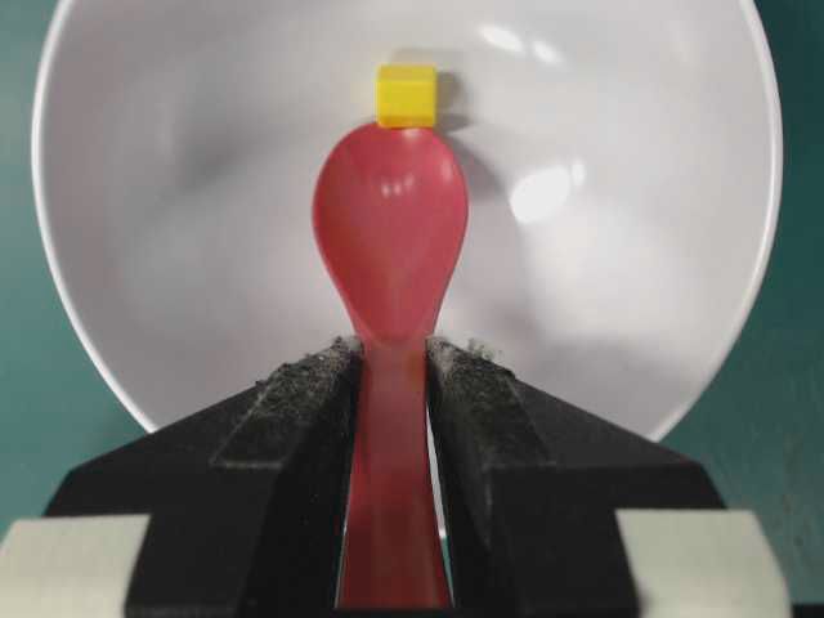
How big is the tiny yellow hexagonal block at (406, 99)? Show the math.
True size ≈ 1.4 cm
Endpoints: (406, 65), (406, 126)
Apparent size = 126 − 65 = 61 px
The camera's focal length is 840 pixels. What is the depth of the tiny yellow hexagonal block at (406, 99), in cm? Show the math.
Distance from the camera = focal length × true size ÷ apparent size = 840 × 1.4 ÷ 61 = 19.3 cm
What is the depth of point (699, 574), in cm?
7.3
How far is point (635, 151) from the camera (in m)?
0.203
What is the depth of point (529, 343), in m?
0.219
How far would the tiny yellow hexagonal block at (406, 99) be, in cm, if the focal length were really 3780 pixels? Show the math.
Distance from the camera = focal length × true size ÷ apparent size = 3780 × 1.4 ÷ 61 = 86.8 cm
